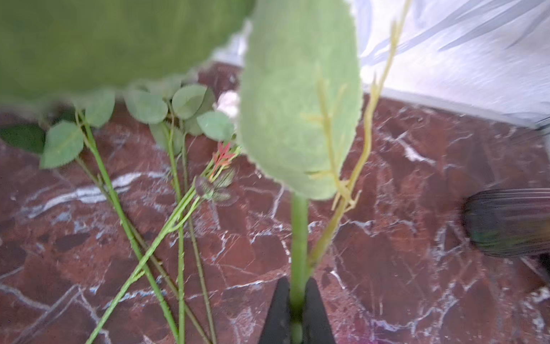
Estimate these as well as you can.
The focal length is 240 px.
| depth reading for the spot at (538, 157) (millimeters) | 508 |
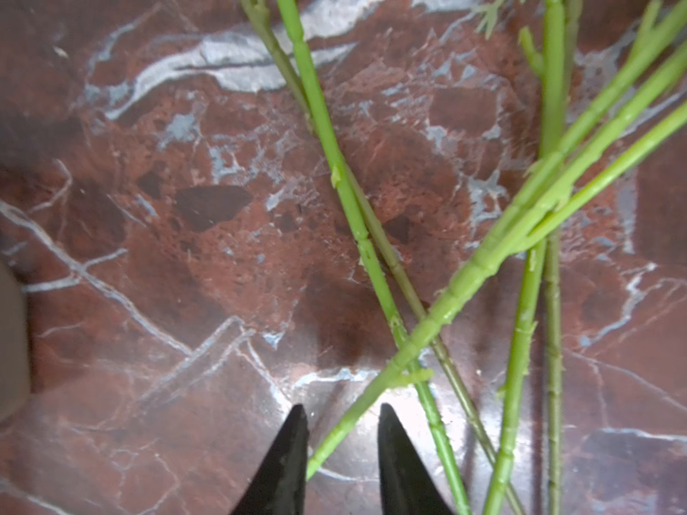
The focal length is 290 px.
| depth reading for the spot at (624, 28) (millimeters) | 84 |
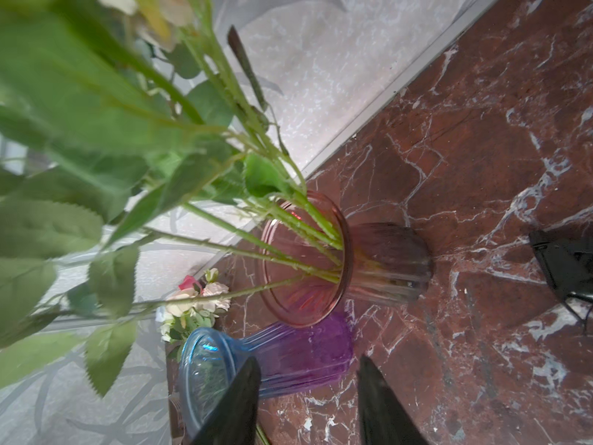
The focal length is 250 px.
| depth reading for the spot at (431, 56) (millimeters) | 362 |
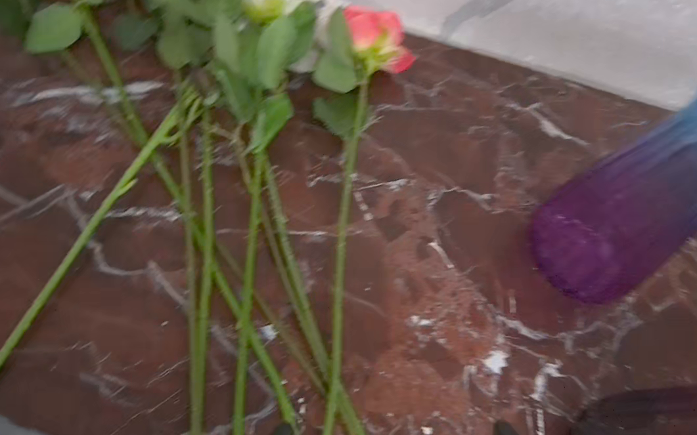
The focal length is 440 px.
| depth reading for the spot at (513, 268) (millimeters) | 392 |
